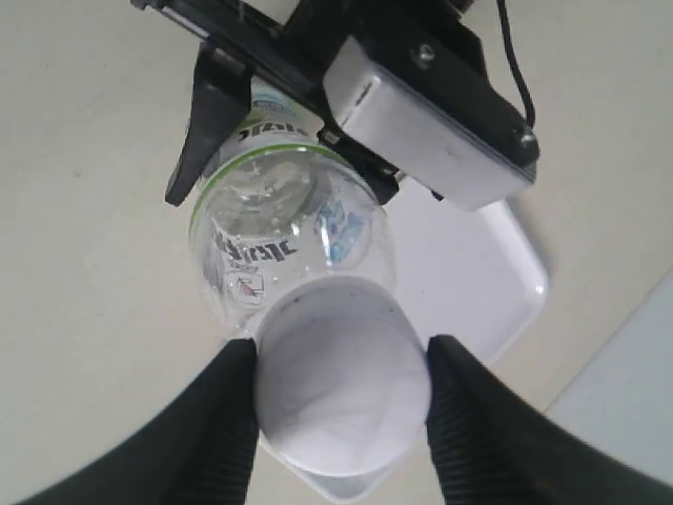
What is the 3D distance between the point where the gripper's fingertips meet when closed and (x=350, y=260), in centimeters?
4.4

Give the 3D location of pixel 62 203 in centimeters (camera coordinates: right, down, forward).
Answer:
(-14.9, -1.6, 28.6)

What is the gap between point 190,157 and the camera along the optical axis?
22.7 centimetres

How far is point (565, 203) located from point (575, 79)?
0.105m

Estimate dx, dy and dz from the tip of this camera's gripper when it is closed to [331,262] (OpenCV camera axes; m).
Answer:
(-0.003, -0.025, 0.033)

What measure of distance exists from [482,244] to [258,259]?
1.007ft

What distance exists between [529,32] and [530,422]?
37.7cm

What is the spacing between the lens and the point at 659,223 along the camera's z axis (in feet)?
1.715

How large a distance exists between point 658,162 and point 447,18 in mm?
408

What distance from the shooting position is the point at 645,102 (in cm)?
46.5

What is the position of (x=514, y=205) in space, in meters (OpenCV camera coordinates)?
(0.150, -0.023, 0.434)

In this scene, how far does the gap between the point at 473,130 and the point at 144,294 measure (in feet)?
0.793

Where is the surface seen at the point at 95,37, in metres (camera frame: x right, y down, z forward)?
(-0.124, -0.101, 0.271)

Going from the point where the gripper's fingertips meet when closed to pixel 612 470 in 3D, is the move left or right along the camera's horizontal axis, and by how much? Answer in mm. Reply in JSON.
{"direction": "right", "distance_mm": 34}

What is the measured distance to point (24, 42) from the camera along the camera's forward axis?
0.259 m

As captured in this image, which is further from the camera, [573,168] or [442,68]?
[573,168]

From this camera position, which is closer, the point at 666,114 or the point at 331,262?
the point at 331,262

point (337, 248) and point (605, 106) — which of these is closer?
point (337, 248)

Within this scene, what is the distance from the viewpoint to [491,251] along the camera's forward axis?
435 millimetres

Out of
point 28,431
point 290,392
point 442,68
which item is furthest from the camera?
point 28,431

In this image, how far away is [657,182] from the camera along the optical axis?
1.650 feet

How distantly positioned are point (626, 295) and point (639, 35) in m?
0.250

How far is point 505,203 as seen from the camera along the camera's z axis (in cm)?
41.7

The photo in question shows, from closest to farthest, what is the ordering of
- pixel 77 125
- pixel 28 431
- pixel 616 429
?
1. pixel 77 125
2. pixel 28 431
3. pixel 616 429

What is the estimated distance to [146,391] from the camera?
0.338m

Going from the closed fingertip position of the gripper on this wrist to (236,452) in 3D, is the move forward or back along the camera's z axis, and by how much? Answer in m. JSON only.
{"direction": "back", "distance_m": 0.024}

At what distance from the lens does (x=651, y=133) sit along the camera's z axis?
18.89 inches
